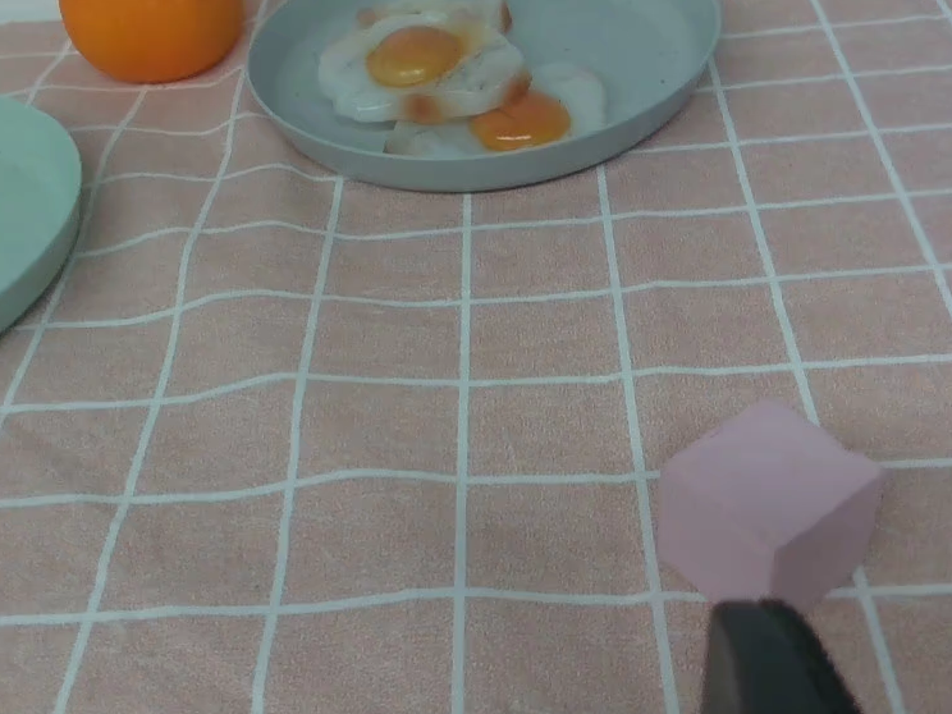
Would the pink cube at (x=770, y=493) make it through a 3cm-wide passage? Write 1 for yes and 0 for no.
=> 0
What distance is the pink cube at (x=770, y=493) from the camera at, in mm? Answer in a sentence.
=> The pink cube at (x=770, y=493) is at a depth of 255mm.
